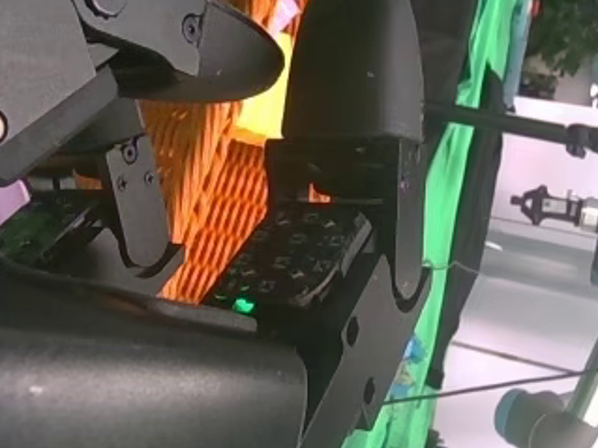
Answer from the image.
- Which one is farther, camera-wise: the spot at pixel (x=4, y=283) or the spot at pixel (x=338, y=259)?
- The spot at pixel (x=338, y=259)
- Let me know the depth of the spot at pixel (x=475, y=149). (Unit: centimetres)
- 129.4 cm
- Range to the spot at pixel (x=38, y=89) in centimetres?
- 10.5 cm
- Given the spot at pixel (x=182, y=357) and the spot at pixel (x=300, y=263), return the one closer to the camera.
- The spot at pixel (x=182, y=357)
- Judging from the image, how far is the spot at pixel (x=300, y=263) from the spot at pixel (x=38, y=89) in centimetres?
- 5.8 cm
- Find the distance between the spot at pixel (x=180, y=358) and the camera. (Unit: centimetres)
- 8.8 cm
